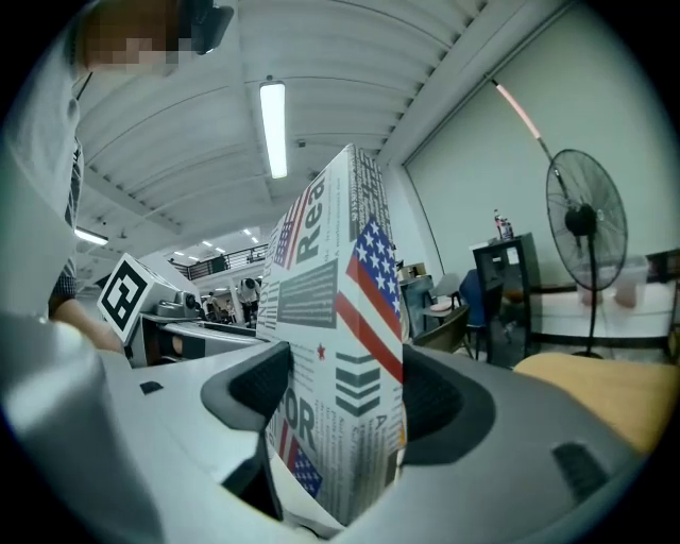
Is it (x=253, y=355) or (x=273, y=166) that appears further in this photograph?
(x=273, y=166)

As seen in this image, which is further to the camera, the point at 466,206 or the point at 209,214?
the point at 209,214

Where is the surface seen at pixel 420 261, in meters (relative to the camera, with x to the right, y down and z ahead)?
(1.213, -0.081, 2.279)

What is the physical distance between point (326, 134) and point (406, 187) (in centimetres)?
136.8

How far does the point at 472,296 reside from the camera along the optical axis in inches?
51.43

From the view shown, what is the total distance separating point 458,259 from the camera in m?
1.85

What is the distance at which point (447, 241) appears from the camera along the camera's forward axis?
1943mm

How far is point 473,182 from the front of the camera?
4.408ft

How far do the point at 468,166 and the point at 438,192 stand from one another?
55.1 centimetres

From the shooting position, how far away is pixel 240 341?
0.11 m

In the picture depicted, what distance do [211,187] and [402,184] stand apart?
2.74m

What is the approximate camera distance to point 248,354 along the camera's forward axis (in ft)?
0.22

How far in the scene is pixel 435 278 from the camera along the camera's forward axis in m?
2.12

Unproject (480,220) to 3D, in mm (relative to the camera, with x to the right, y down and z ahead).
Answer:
(1569, -523, 1411)

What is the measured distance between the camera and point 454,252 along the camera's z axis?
1.88m

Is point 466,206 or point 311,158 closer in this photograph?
point 466,206

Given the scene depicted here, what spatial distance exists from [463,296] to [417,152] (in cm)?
204.8
